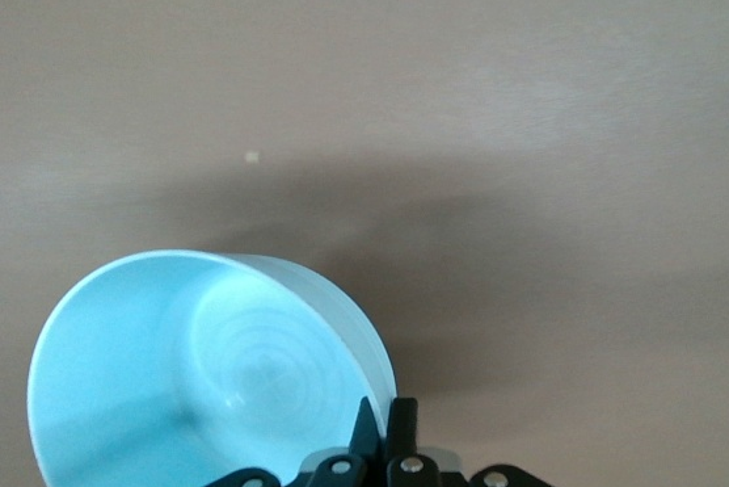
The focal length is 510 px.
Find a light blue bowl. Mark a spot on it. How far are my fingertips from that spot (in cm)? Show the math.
Where the fingertips would meet: at (389, 425), depth ≈ 16.4 cm
Light blue bowl: at (185, 369), depth ≈ 17.9 cm
Forward = object depth - fingertip depth = 17.9 - 16.4 = 1.5 cm
Right of the fingertips ≈ -7.4 cm
Down from the fingertips ≈ -1.4 cm
Distance = √(forward² + right² + down²) = √(1.5² + (-7.4)² + (-1.4)²) = 7.7 cm
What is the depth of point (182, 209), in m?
0.241
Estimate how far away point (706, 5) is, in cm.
21.4
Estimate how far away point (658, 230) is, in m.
0.230
